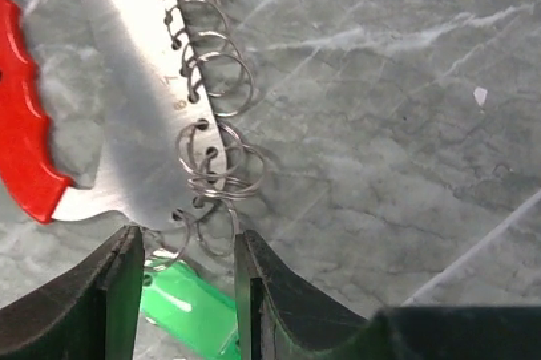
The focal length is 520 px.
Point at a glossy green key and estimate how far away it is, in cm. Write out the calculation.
Position in the image: (196, 315)
Opposite edges: (177, 339), (213, 287)
Span in the image = √((213 − 177)² + (339 − 287)²) = 63 px
Real span ≈ 2.1 cm
Distance from the camera = focal length × real span / span in the image = 520 × 2.1 / 63 = 17.3 cm
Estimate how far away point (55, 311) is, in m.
0.09
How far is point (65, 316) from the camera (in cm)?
8.4
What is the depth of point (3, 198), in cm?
19.9
